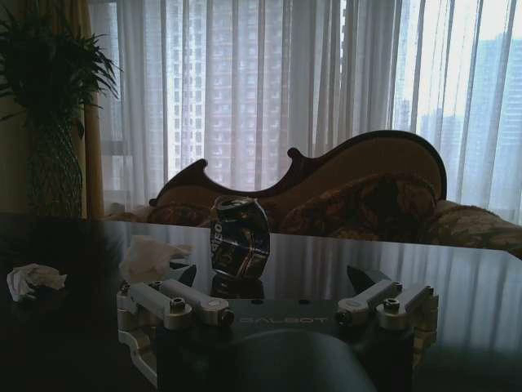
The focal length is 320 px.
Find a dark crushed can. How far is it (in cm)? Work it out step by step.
Position in the image: (240, 236)
Edge pixels: (240, 197), (240, 278)
Span in the image = 278 − 197 = 81 px
Physical span ≈ 9.6 cm
Distance = focal length × physical span ÷ span in the image = 320 × 9.6 ÷ 81 = 37.9 cm
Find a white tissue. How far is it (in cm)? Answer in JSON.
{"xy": [37, 275], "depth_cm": 34.7}
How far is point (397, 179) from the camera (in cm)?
144.7
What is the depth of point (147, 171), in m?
2.604
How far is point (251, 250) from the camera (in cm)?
37.4
